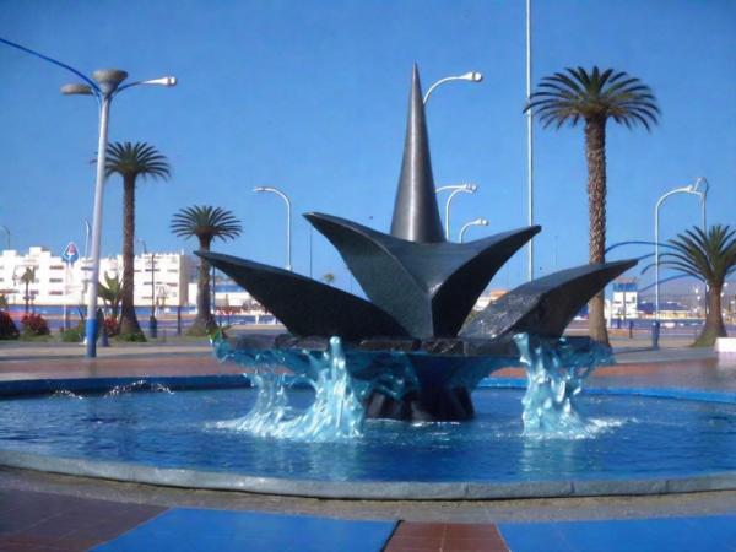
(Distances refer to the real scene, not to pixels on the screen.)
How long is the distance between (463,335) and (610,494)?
514 centimetres

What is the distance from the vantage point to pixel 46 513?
6.62 metres

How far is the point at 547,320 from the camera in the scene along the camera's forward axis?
1180 cm

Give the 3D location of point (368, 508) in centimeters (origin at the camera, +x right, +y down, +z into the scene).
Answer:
(0, 162, 698)

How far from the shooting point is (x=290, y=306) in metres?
11.4

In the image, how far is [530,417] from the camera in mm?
11711

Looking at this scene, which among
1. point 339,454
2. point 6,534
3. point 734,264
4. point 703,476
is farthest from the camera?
point 734,264

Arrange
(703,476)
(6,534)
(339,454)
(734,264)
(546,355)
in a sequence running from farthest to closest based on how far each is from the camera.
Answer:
(734,264), (546,355), (339,454), (703,476), (6,534)

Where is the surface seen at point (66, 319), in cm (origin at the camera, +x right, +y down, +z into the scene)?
(-1866, 270, 6222)

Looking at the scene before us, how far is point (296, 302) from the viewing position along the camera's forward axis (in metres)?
11.4

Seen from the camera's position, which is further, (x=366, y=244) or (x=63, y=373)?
(x=63, y=373)

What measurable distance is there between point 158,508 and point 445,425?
615cm

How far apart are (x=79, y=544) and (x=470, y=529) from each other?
2.35m

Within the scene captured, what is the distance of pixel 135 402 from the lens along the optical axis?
15367 millimetres

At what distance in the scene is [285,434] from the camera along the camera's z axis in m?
11.2

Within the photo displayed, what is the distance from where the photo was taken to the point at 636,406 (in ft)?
50.3

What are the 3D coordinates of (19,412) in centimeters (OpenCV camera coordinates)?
(-480, 188, 1382)

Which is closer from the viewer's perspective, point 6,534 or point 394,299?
point 6,534

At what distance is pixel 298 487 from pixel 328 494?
0.73 ft

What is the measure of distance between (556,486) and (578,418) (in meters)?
4.82

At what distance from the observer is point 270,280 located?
36.7 feet

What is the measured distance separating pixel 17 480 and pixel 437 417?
6027mm

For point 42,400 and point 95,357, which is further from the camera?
point 95,357
